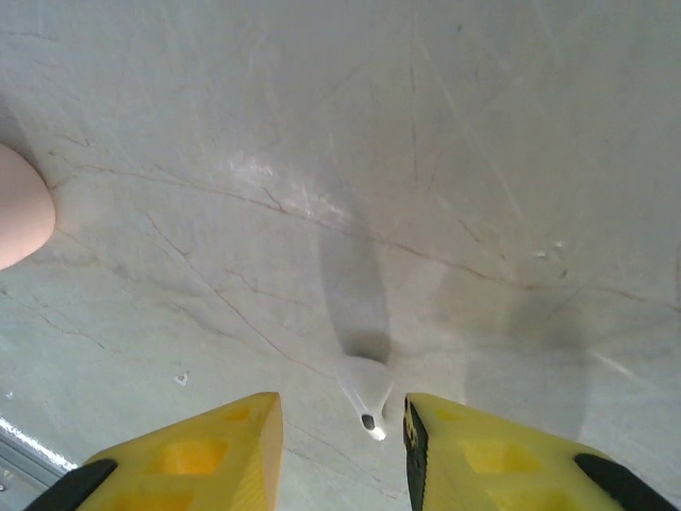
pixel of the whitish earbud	(367, 399)
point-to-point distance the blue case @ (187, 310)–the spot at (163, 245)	Not in this picture.
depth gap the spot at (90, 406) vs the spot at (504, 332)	4.0in.
